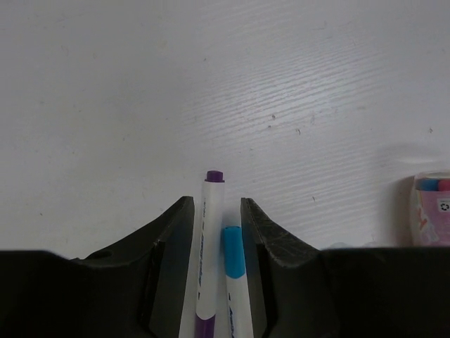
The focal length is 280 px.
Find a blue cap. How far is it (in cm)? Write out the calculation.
Position in the image: (232, 234)
Endpoints: (231, 227), (236, 278)
Apparent size = sqrt((236 - 231)^2 + (278 - 227)^2) = 51 px
Physical size: about 3.2 cm
Distance from the camera = focal length * physical size / apparent size = 280 * 3.2 / 51 = 17.6 cm
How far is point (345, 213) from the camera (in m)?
0.175
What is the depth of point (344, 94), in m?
0.174
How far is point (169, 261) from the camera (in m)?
0.092
